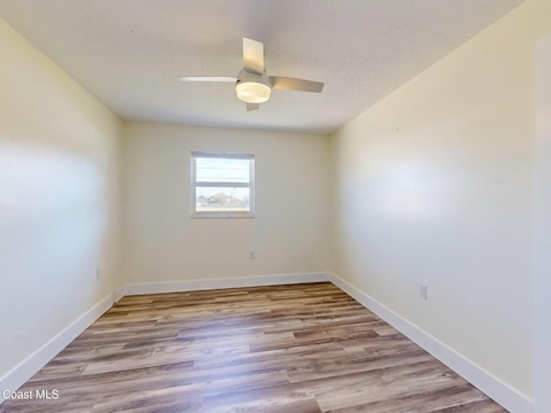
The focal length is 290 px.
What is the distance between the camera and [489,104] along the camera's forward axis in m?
1.72

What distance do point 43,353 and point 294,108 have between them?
300cm

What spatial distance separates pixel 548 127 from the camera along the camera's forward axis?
4.49 feet

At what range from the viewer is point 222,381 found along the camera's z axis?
196 cm

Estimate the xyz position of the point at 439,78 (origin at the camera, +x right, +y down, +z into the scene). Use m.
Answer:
(1.24, -0.97, 2.13)

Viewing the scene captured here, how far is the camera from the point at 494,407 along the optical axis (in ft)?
5.27

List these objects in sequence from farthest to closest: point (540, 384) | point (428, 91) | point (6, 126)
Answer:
point (428, 91)
point (6, 126)
point (540, 384)

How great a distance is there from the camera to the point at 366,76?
240 cm

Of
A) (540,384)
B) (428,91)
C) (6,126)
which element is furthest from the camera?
(428,91)

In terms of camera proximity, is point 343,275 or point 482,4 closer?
point 482,4

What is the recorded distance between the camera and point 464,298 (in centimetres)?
192

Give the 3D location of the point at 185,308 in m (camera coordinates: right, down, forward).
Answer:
(-1.00, 1.15, 3.38)

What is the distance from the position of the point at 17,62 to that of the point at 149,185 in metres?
2.13

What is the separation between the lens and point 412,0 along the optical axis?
1509mm

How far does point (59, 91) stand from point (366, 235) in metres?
3.15

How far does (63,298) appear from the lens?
2.50 m

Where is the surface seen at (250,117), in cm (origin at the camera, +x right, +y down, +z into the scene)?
(-28, -108, 360)

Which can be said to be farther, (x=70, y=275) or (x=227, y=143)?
(x=227, y=143)

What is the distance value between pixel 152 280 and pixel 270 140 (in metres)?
2.50

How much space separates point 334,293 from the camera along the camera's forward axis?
3.84 m

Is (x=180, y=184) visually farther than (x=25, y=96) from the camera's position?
Yes

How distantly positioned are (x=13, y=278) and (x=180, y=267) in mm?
2206

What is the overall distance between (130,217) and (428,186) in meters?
3.54
